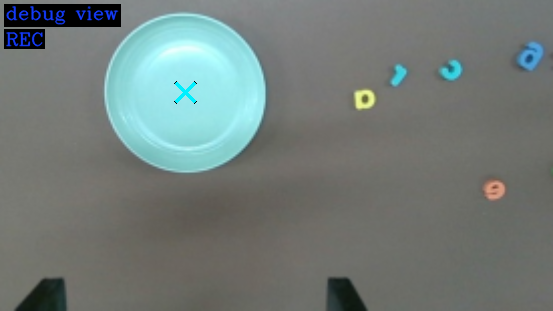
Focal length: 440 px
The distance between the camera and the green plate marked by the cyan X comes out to 561 millimetres.
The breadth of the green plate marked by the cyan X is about 200 millimetres.
